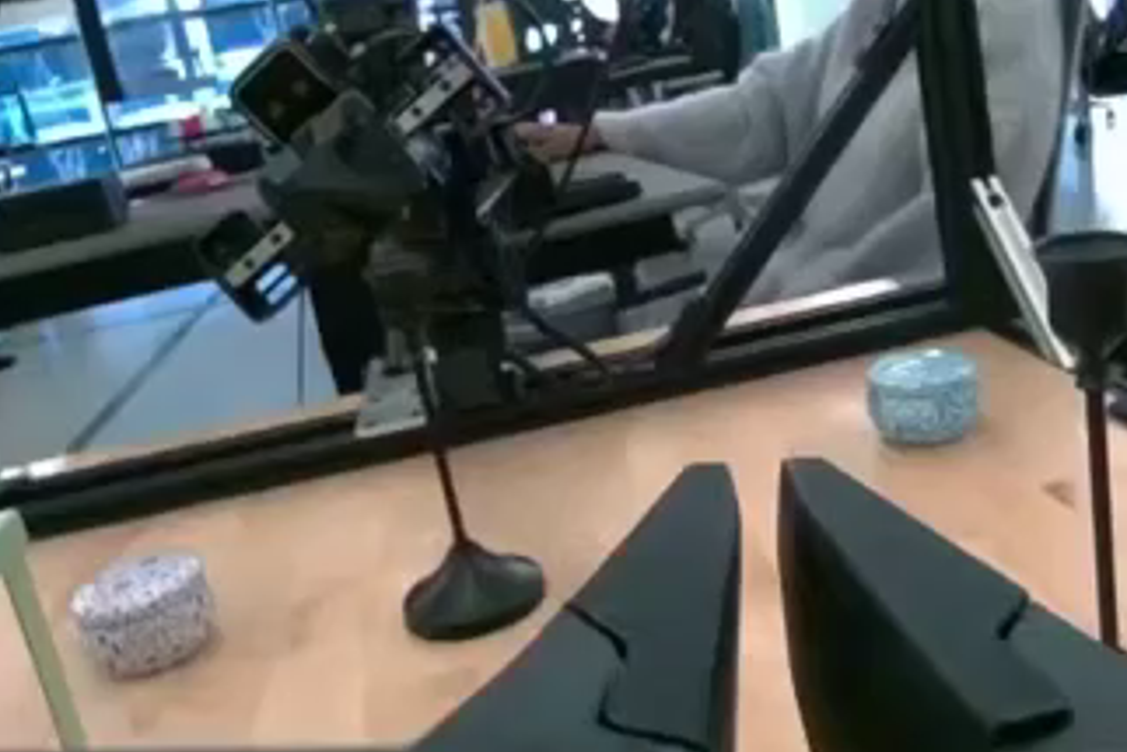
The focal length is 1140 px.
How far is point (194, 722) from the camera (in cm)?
48.1
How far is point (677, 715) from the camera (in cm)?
6.1
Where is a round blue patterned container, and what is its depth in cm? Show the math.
Pixel: (918, 379)
Edges: (869, 395), (978, 395)
Apparent size = 978 - 869 = 109 px
Physical size ≈ 5.8 cm
Depth = focal length * physical size / apparent size = 1140 * 5.8 / 109 = 60.7 cm
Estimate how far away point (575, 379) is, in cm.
77.7
